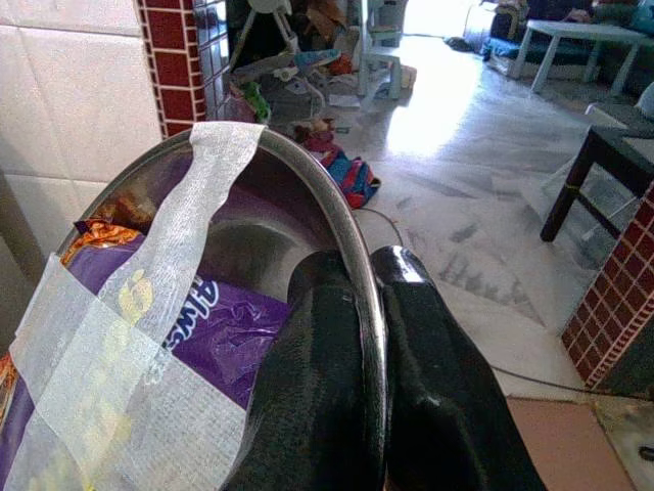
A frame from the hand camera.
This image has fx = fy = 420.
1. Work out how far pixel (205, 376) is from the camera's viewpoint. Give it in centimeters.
10.1 centimeters.
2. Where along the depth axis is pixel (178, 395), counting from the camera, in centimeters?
10.1 centimeters.
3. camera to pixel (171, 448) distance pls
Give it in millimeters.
96 millimeters.
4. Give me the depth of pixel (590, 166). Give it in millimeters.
1277 millimeters.
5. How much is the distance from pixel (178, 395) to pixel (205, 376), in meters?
0.008 meters.
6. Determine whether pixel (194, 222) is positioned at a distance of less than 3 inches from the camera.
No.
